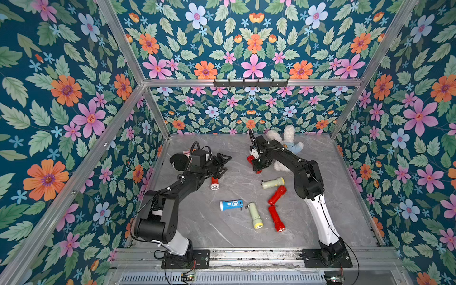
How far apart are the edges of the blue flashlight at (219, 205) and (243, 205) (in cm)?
12.0
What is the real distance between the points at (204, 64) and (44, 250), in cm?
90.4
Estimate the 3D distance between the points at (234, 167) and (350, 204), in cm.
66.0
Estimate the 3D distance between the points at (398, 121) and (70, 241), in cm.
133.6
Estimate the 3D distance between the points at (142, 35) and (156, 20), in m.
0.103
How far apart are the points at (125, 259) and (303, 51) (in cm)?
125.8
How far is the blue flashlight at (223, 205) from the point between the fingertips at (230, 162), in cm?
21.5
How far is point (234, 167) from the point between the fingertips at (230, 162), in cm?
16.0
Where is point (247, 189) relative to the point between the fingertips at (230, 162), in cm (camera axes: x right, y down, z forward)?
9.4, 15.4, 6.6
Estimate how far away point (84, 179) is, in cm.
58.4
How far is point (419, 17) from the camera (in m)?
0.665
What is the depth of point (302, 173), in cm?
62.9
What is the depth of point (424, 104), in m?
0.649
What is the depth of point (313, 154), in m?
1.147
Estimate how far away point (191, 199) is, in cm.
93.6
